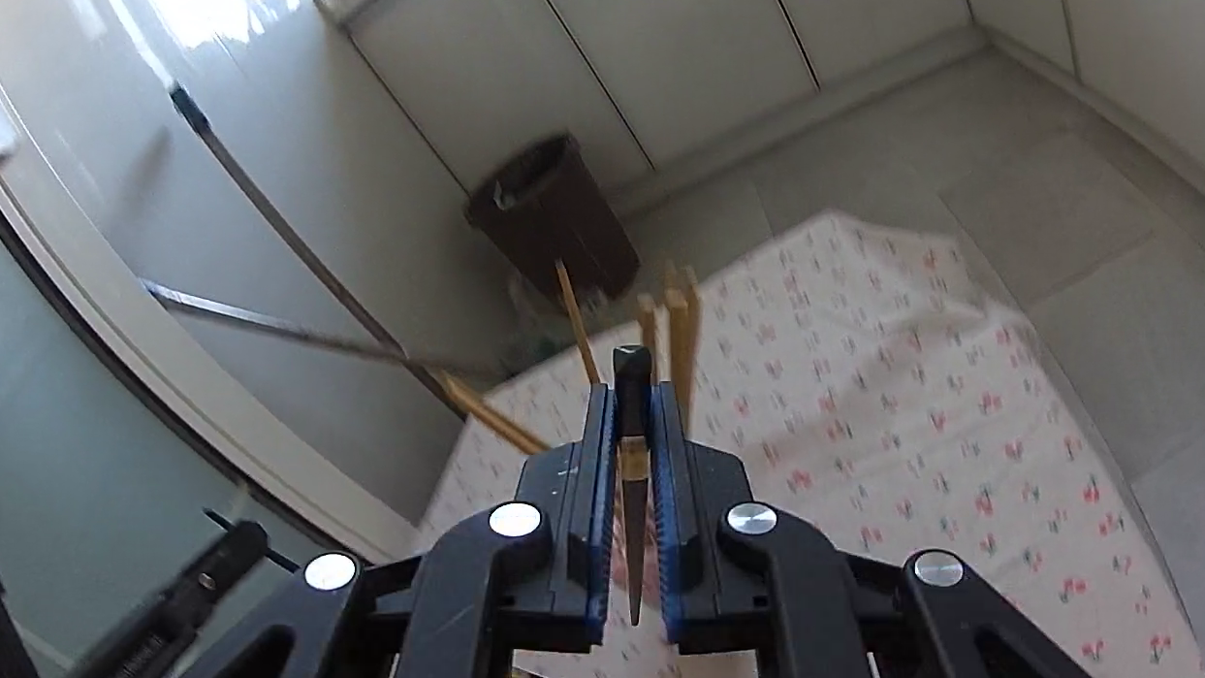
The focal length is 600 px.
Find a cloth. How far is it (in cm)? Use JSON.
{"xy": [883, 403], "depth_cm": 41.2}
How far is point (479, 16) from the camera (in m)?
1.09
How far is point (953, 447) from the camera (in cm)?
35.5
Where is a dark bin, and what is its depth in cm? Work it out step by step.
Location: (544, 209)
Edge pixels: (506, 257), (607, 203)
Span in pixels = sqrt((607 - 506)**2 + (257 - 203)**2) = 115 px
Physical span ~ 21.6 cm
Depth = focal length * physical span / span in pixels = 600 * 21.6 / 115 = 112.7 cm
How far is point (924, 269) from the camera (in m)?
0.52
